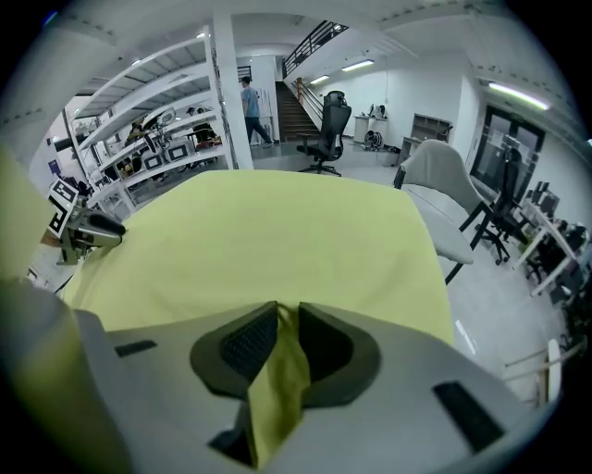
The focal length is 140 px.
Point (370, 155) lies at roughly 2.35m from the camera.
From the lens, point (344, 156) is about 2.28m away.
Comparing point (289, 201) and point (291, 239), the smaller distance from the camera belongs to point (291, 239).
